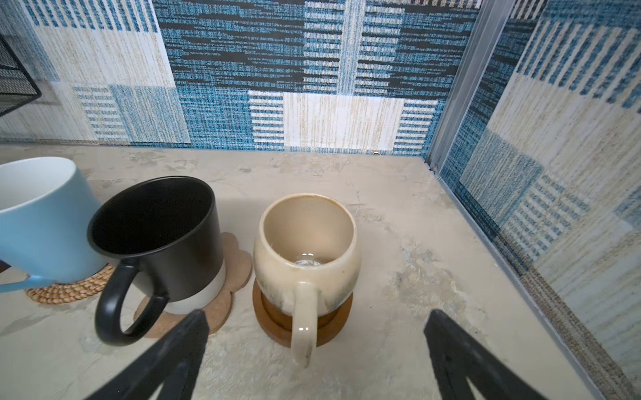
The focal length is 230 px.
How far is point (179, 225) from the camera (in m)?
0.242
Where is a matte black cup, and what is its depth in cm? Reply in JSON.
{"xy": [154, 228], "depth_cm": 22.8}
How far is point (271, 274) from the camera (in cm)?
17.6
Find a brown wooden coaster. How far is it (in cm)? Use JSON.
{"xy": [58, 293], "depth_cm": 23.5}
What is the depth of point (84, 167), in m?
0.407
